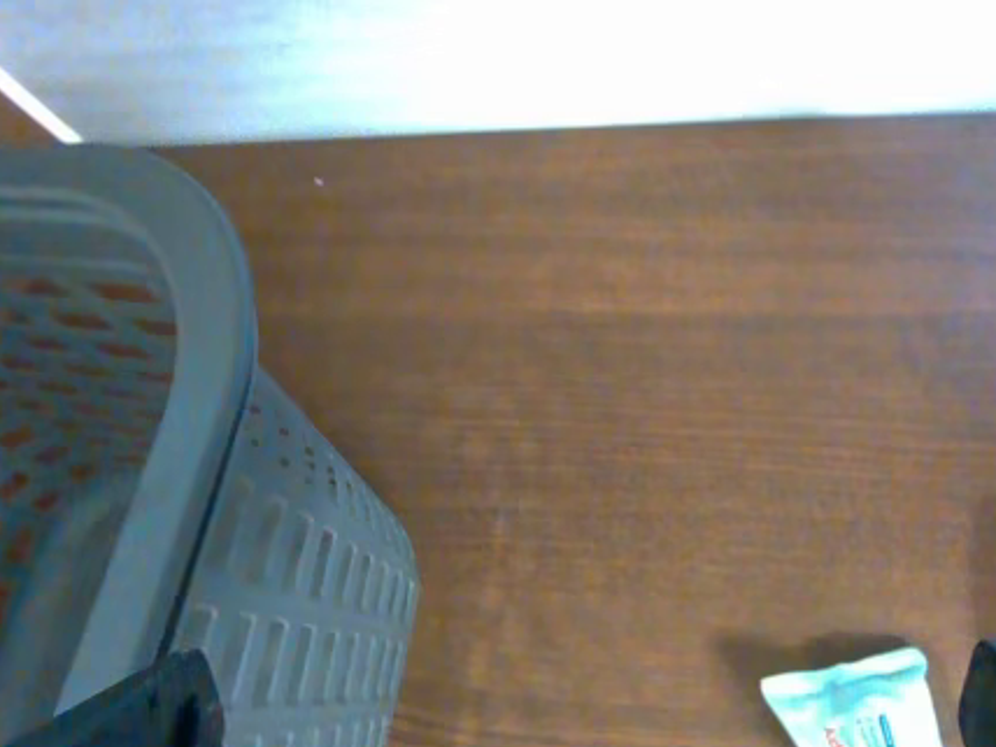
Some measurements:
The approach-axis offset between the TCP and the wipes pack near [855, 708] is 8 inches.
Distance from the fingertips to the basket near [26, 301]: 11 inches.
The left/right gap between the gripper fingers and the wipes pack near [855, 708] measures 5 inches to the right.
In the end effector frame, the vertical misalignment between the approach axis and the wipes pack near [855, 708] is 8 inches down.
